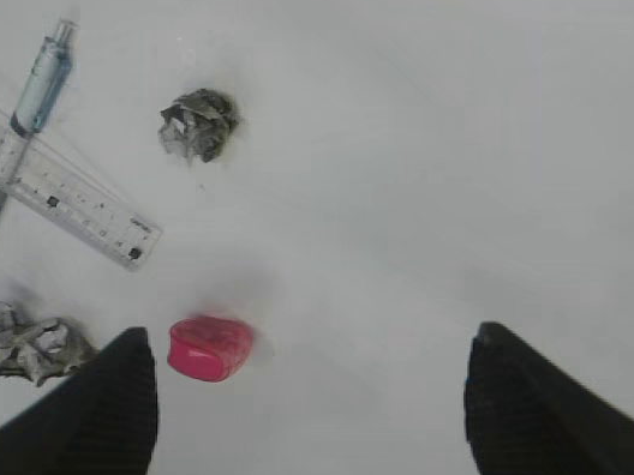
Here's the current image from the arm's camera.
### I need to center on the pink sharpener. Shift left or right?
Left.

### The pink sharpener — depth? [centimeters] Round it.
29 centimetres.

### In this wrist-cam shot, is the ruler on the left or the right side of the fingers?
Left.

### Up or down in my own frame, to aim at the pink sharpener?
Down.

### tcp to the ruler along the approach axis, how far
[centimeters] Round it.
20 centimetres.

